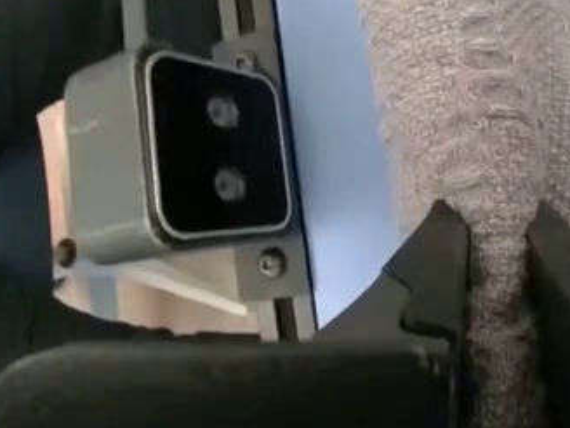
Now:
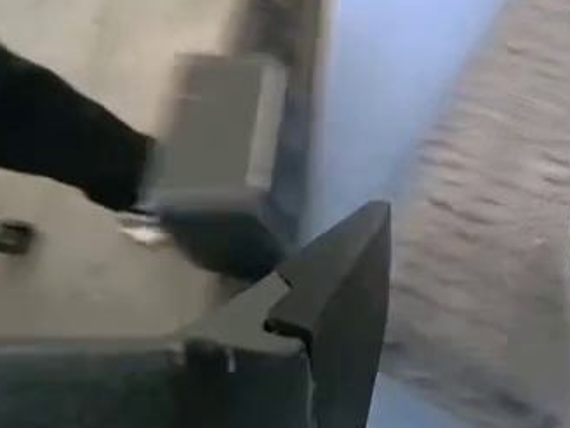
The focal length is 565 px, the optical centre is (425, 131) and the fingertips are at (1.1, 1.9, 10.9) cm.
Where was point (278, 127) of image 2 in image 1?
[157, 146]
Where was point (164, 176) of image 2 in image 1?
[88, 218]
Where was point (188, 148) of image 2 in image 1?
[96, 186]
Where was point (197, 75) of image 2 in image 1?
[81, 100]
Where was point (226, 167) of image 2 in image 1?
[129, 201]
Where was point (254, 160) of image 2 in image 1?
[143, 201]
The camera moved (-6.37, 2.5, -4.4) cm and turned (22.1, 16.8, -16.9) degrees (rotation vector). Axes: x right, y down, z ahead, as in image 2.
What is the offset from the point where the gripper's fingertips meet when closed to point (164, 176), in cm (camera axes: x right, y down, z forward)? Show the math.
In image 1: (88, 218)
Lens distortion: small
With the camera's turn undone = (88, 218) rotated by (-22.1, -16.8, 16.9) degrees = (-323, 344)
Shift in x = -323 - 164 = -487 px
Pixels from centre = -323 - 425 = -748 px
Depth = (focal length × move right - pixels from centre × move ahead) / shift = (565 × (-6.37) - (-748) × (-4.4)) / (-487) = (-3599.05 - 3291.2) / (-487) = -6890.25 / (-487) = 14.1 cm
Right of the camera = (x - centre x) × depth / focal length = (164 - 425) × 14.1 / 565 = -6.5 cm
Down from the camera = (y - centre y) × depth / focal length = (176 - 131) × 14.1 / 565 = 1.1 cm
Offset = (right, down, depth) - fingertips = (-6.5, 1.1, 14.1) - (1.1, 1.9, 10.9) = (-7.6, -0.8, 3.2) cm
Is that point where the fingertips would close? no
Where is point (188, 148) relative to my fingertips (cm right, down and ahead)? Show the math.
In image 1: (96, 186)
Lens distortion: small
With the camera's turn undone = (96, 186) rotated by (-22.1, -16.8, 16.9) degrees = (-275, 300)
Shift in x = -275 - 188 = -463 px
Pixels from centre = -275 - 425 = -700 px
Depth = (focal length × move right - pixels from centre × move ahead) / shift = (565 × (-6.37) - (-700) × (-4.4)) / (-463) = (-3599.05 - 3080) / (-463) = -6679.05 / (-463) = 14.4 cm
Right of the camera = (x - centre x) × depth / focal length = (188 - 425) × 14.4 / 565 = -6.0 cm
Down from the camera = (y - centre y) × depth / focal length = (148 - 131) × 14.4 / 565 = 0.4 cm
Offset = (right, down, depth) - fingertips = (-6.0, 0.4, 14.4) - (1.1, 1.9, 10.9) = (-7.1, -1.5, 3.5) cm
Is that point where the fingertips would close? no
